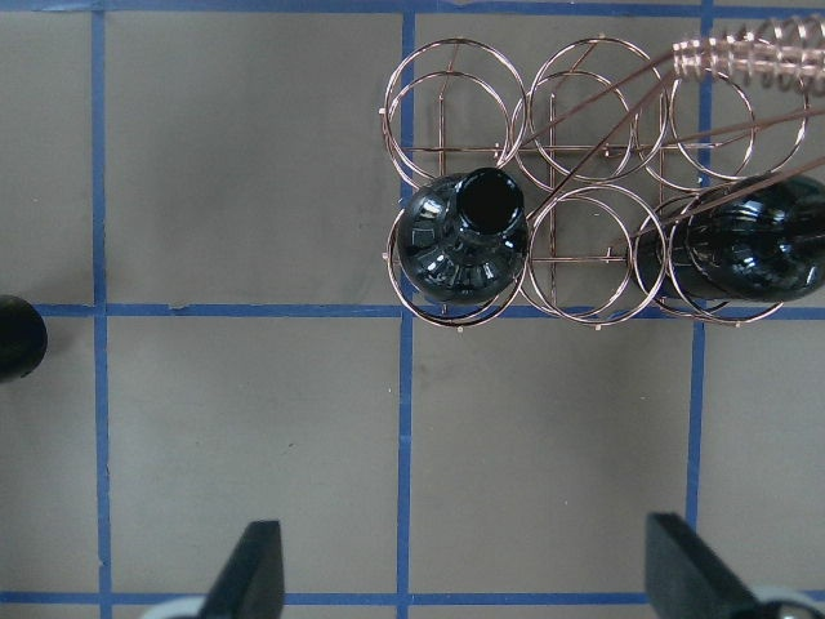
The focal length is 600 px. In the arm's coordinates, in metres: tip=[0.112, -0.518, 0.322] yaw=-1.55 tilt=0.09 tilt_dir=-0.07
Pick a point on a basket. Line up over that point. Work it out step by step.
Basket: at (582, 115)
Going straight down, the gripper lands at: (429, 380)
Gap right in the image ≈ 0.123 m
Gap up in the image ≈ 0.210 m
Image right, in the arm's axes = (cos(yaw), sin(yaw)) = (cos(-1.55), sin(-1.55)) = (0.021, -1.000)
Image up, in the arm's axes = (-sin(yaw), cos(yaw)) = (1.000, 0.021)
Move = gap right × image right + gap up × image up = 0.123 × (0.021, -1.000) + 0.210 × (1.000, 0.021) = (0.213, -0.119) m
Target = tip + move = (0.112, -0.518) + (0.213, -0.119) = (0.325, -0.637) m
Distance to move = √(0.213² + (-0.119)²) = 0.244 m
Lined up before the move (within 0.02 m)? 0.244 ≥ 0.02, so no
